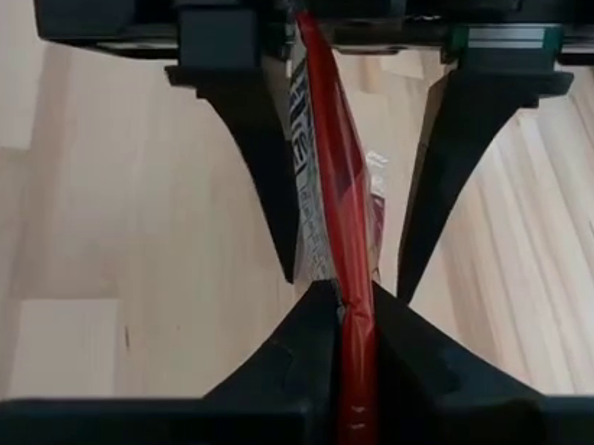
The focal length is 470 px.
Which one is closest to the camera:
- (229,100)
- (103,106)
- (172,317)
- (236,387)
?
(236,387)

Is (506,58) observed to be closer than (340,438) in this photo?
No

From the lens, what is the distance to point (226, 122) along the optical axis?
0.448 ft

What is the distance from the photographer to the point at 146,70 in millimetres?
285

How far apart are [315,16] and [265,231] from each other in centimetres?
16.3

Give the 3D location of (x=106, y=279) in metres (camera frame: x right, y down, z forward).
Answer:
(-0.092, 0.028, 0.229)

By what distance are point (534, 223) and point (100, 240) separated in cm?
31.1

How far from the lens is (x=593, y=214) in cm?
39.6

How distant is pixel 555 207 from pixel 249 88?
339 mm

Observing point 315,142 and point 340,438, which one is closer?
point 340,438

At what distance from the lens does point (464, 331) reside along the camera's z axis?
29.6 centimetres

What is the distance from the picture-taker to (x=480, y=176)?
1.179 ft

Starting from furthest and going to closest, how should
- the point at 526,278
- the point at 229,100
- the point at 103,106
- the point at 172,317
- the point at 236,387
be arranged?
the point at 526,278 → the point at 103,106 → the point at 172,317 → the point at 229,100 → the point at 236,387

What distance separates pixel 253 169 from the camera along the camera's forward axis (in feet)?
0.462

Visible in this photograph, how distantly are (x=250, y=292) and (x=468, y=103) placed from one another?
0.535 ft

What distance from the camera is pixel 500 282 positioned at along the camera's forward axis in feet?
1.065

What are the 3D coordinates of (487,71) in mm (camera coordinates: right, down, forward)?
(49, -39, 119)

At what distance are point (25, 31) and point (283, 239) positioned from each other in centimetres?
22.2

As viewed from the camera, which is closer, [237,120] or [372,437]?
[372,437]

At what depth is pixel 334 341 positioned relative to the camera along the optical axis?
0.265 feet

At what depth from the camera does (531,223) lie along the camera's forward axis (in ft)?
1.183

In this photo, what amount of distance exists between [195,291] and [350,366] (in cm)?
17.4

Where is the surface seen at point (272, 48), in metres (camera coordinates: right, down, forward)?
(-0.007, -0.049, 0.131)
